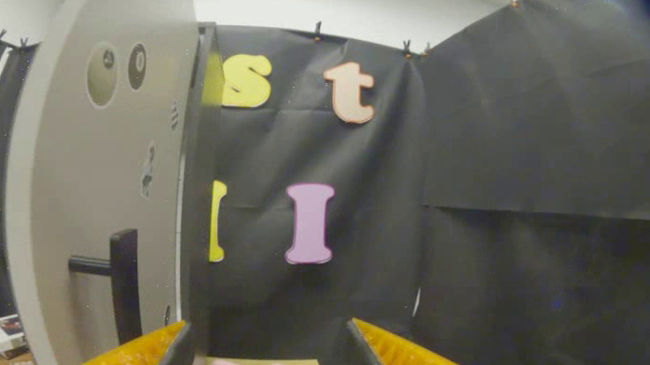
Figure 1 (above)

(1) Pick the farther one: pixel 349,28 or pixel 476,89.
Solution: Pixel 349,28
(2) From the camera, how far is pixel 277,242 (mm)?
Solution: 1034 mm
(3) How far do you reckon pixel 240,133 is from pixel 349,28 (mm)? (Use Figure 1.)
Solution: 758 mm
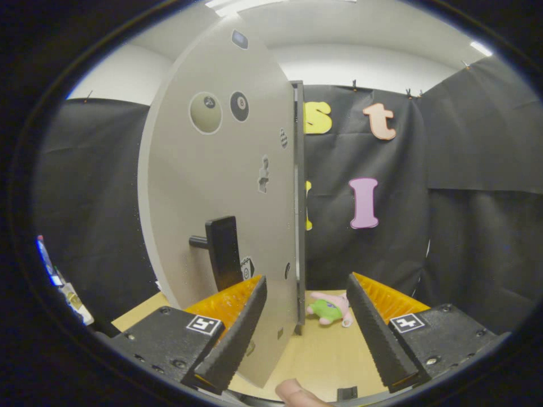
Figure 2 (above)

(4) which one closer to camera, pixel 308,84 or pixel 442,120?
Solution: Pixel 442,120
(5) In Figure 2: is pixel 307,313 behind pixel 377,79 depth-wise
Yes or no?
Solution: No
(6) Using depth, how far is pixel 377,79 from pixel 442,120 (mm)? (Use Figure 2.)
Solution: 554 mm
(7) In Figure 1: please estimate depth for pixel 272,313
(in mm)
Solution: 1011 mm
